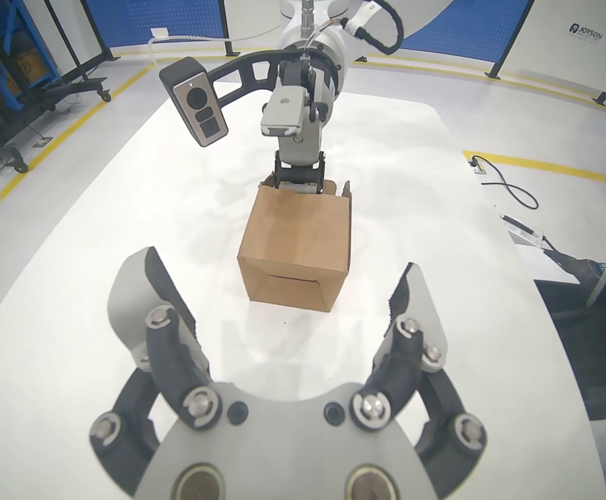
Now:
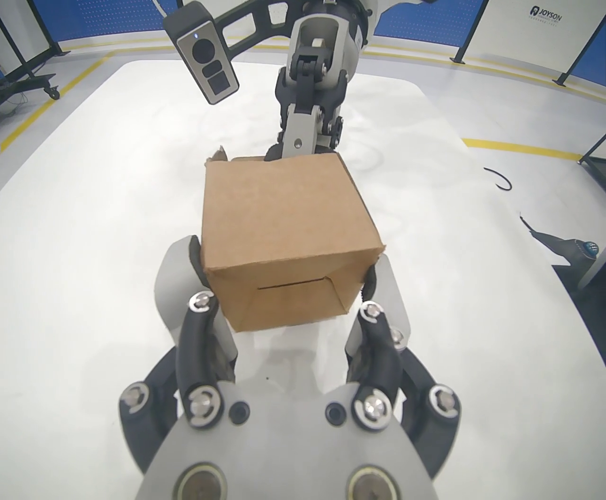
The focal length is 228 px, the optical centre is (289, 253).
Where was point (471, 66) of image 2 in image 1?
[507, 82]
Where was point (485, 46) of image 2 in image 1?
[522, 62]
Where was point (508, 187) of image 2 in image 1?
[535, 206]
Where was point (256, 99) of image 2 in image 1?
hidden
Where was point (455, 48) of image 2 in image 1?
[491, 63]
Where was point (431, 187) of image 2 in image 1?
[429, 199]
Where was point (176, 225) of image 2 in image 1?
[225, 216]
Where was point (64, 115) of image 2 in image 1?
[114, 116]
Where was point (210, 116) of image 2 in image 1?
[252, 134]
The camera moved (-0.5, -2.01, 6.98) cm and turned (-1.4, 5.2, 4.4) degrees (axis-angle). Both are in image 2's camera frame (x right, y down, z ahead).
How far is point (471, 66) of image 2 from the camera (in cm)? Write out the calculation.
Same point in image 1: (507, 82)
Lens distortion: too large to triangulate
Depth by eye ≈ 226.8 cm
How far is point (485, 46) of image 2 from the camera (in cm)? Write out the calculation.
Same point in image 1: (522, 62)
Lens distortion: too large to triangulate
Depth by eye ≈ 230.3 cm
